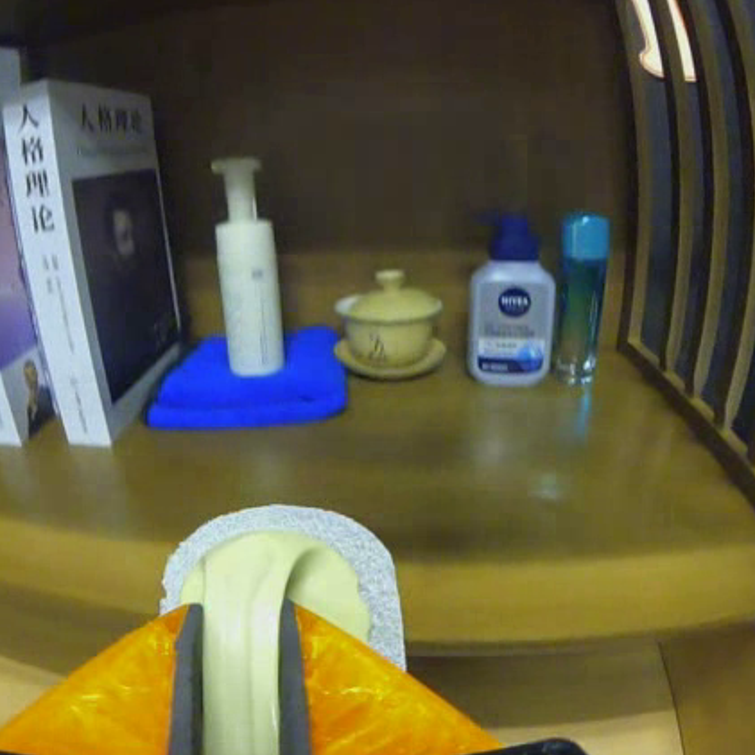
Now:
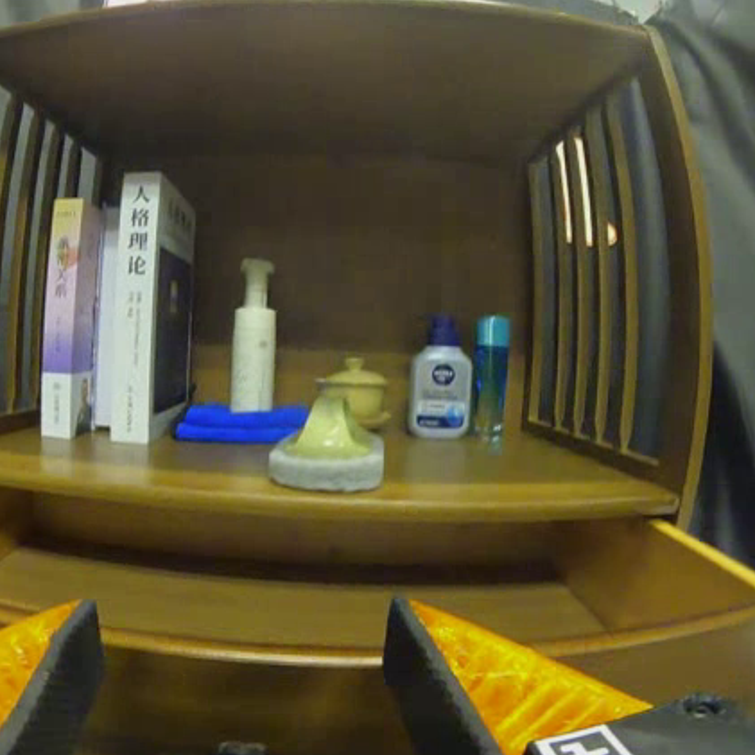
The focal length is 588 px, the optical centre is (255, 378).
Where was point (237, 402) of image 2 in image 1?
[235, 356]
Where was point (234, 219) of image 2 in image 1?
[207, 97]
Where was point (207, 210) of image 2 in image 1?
[166, 92]
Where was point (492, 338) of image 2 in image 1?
[581, 246]
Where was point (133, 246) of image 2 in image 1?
[33, 192]
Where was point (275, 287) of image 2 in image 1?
[270, 186]
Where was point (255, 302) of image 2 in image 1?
[241, 215]
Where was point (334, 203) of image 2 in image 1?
[344, 56]
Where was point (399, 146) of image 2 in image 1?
out of view
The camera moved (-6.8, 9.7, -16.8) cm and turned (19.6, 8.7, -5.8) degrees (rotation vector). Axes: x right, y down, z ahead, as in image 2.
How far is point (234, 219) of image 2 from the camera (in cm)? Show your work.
Match in image 1: (207, 97)
Lens distortion: too large to triangulate
Estimated depth ≈ 68.5 cm
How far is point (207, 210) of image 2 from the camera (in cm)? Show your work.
Match in image 1: (166, 92)
Lens distortion: too large to triangulate
Estimated depth ≈ 68.8 cm
